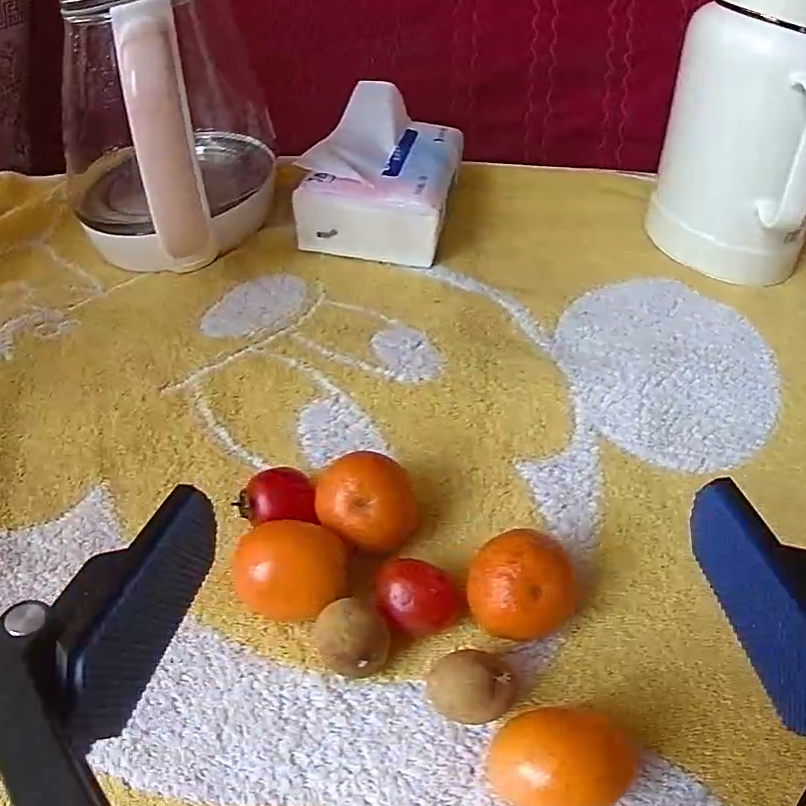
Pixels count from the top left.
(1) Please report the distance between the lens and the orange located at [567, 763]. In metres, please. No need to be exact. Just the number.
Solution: 0.14
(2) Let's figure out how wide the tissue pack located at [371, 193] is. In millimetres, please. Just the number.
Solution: 97
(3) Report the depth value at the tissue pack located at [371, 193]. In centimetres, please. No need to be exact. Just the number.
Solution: 37
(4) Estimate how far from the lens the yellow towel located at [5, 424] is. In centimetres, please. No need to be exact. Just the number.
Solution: 25
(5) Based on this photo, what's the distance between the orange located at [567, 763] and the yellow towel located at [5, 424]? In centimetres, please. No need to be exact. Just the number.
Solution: 29
